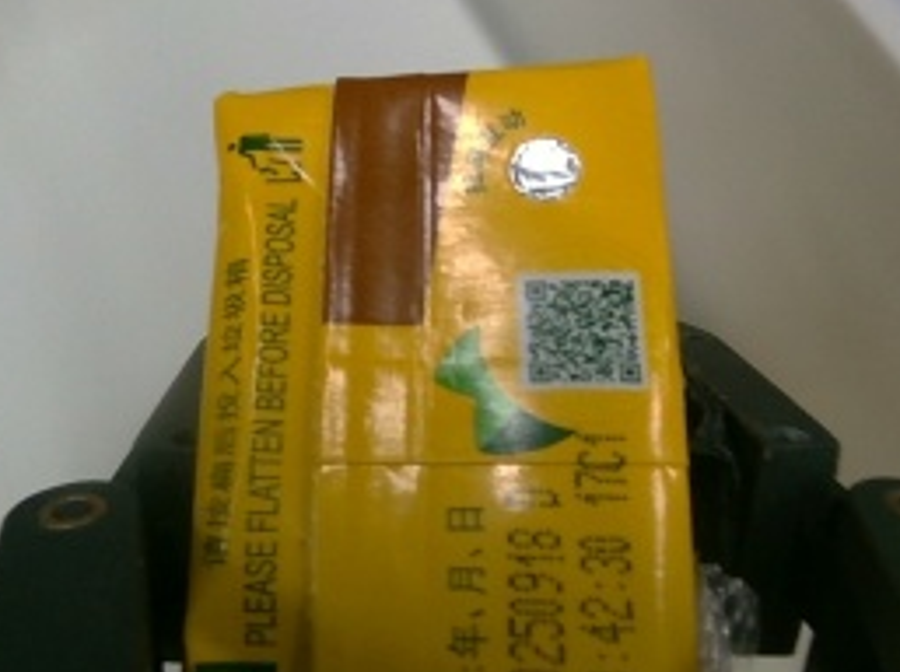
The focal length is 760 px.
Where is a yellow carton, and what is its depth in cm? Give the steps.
Location: (442, 593)
Edges: (204, 424), (680, 414)
Apparent size = √((680 - 204)² + (424 - 414)²) = 476 px
Actual size ≈ 4.5 cm
Distance from the camera = focal length × actual size / apparent size = 760 × 4.5 / 476 = 7.2 cm
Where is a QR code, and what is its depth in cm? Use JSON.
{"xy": [583, 309], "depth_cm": 7.8}
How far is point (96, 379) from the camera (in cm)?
18.6
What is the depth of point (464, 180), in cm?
9.4
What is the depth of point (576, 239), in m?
0.090
